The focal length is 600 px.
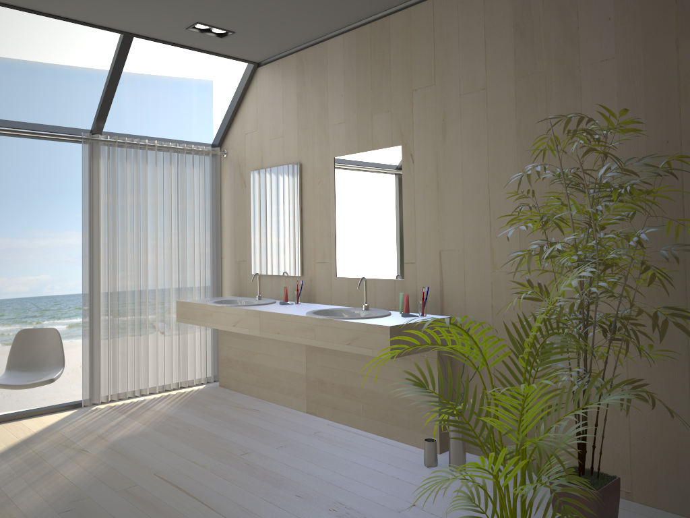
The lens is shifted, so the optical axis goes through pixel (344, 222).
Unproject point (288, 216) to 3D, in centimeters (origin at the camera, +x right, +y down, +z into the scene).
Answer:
(-45, -5, 468)

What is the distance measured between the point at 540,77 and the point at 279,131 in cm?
228

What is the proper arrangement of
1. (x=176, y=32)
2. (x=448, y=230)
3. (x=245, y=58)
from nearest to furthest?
(x=448, y=230) → (x=176, y=32) → (x=245, y=58)

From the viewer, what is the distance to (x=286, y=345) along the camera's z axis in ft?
14.7

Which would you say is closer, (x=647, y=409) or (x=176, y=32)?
(x=647, y=409)

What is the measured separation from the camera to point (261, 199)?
4.94m

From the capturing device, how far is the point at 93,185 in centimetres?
464

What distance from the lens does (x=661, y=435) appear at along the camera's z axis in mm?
2680

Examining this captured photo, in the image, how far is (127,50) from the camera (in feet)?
14.3

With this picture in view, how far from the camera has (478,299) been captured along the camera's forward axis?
340cm

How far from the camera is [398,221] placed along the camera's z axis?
3863 millimetres

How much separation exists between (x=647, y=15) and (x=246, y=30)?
8.61 ft

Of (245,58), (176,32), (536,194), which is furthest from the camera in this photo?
(245,58)

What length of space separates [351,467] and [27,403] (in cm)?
1262

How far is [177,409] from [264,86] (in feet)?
8.69

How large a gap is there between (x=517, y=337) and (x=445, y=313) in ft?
1.61

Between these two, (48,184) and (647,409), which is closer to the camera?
(647,409)

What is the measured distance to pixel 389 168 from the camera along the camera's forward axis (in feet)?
12.9

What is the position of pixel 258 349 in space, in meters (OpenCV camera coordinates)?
(-0.69, 1.00, 4.76)

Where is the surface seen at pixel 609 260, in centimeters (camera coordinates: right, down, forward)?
(104, 14, 235)

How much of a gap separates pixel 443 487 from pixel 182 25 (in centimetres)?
336

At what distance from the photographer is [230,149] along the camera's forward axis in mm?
5354

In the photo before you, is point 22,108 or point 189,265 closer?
point 189,265
